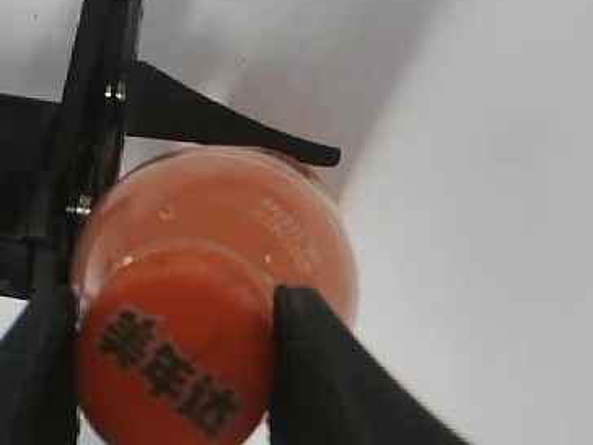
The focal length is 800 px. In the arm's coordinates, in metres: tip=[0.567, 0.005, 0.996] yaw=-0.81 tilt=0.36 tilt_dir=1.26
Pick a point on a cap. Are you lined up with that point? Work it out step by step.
Cap: pixel (175, 375)
Spot straight below the gripper: (178, 347)
Offset right in the image ≈ 0.001 m
Offset up in the image ≈ 0.000 m
Image right, in the arm's axes = (cos(yaw), sin(yaw)) = (cos(-0.81), sin(-0.81)) = (0.689, -0.724)
Image up, in the arm's axes = (-sin(yaw), cos(yaw)) = (0.724, 0.689)
Move = offset right * image right + offset up * image up = 0.001 * (0.689, -0.724) + 0.000 * (0.724, 0.689) = (0.001, -0.001) m
Target = tip + move = (0.567, 0.005) + (0.001, -0.001) = (0.568, 0.004) m
Length of the move = sqrt(0.001^2 + (-0.001)^2) = 0.001 m
Lined up (within 0.02 m)? 0.001 < 0.02, so yes
